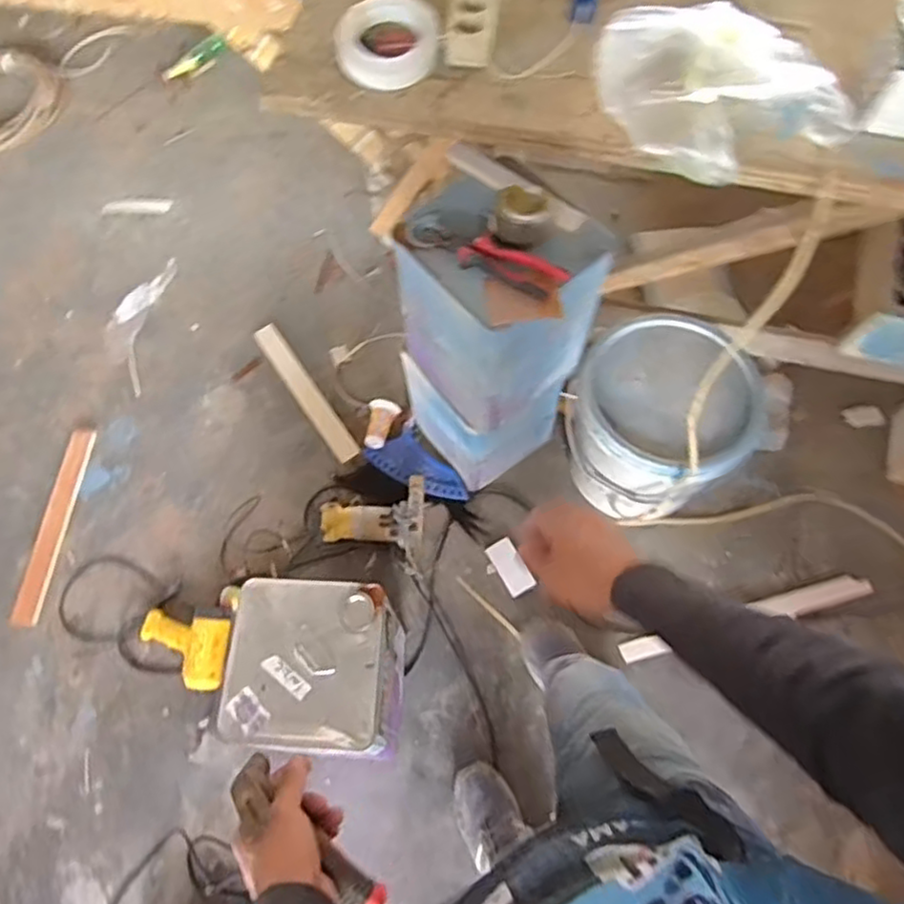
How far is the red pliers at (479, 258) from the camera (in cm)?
92.6
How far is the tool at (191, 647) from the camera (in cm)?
134.2
